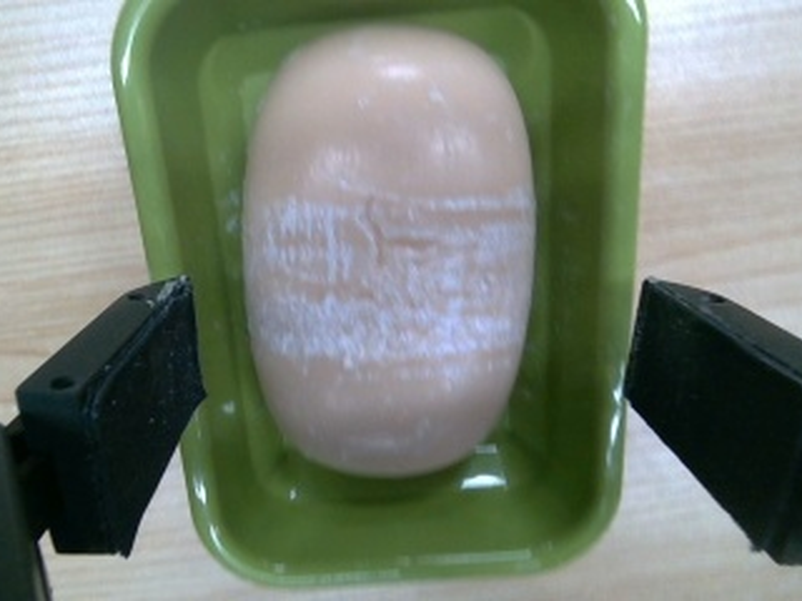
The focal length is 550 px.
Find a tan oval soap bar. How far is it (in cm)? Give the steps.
Position in the image: (389, 204)
Endpoints: (244, 250), (532, 250)
Size in pixels = 532 − 244 = 288 px
Real size ≈ 5.5 cm
Depth = focal length × real size ÷ size in pixels = 550 × 5.5 ÷ 288 = 10.5 cm
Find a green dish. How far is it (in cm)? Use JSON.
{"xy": [302, 524], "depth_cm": 12.6}
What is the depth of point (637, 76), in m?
0.094
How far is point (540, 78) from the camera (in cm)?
11.2
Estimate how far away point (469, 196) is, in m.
0.099
